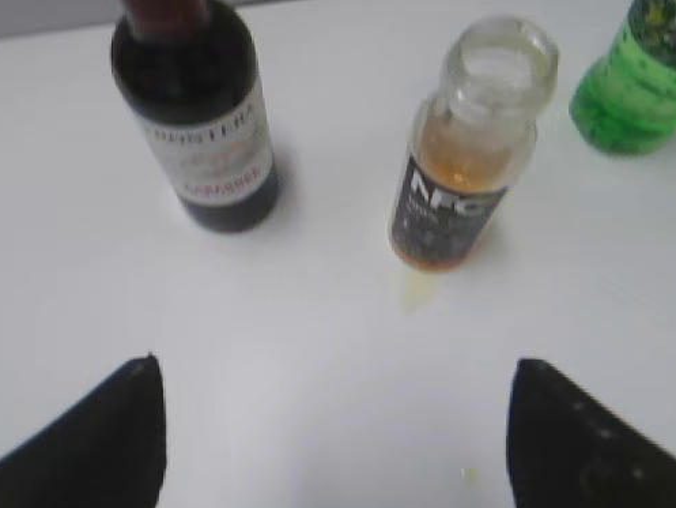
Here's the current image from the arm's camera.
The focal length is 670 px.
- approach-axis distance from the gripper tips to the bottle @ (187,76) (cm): 16.1
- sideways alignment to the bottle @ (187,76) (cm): left by 5.6
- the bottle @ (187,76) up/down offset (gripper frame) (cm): up by 3.7
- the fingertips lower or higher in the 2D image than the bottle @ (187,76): lower
